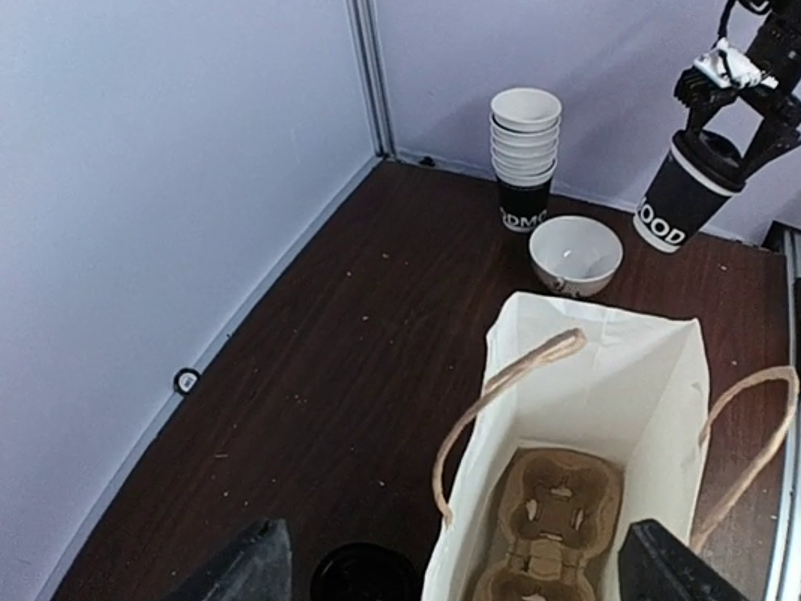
### The arm sets a ruler down so it separates the black round lid @ (366,588) from the brown cup carrier @ (559,510). Which side of the ruler is the brown cup carrier @ (559,510) on in the image, left or right?
a. left
b. right
b

### If the wrist rolled 180 degrees so the camera is upside down, would the brown cup carrier @ (559,510) show up to the left or right of the black round lid @ (366,588)?
a. left
b. right
a

